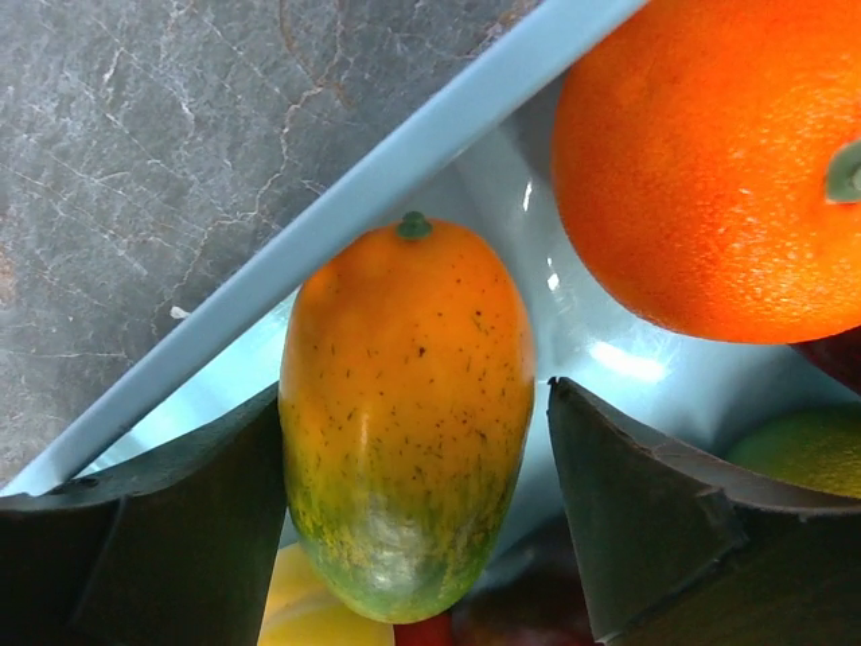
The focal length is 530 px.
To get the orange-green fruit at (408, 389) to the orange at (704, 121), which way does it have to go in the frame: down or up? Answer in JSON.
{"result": "up"}
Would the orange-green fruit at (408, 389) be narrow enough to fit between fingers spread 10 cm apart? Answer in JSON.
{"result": true}
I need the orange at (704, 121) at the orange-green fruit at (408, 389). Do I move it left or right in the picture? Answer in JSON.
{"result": "left"}
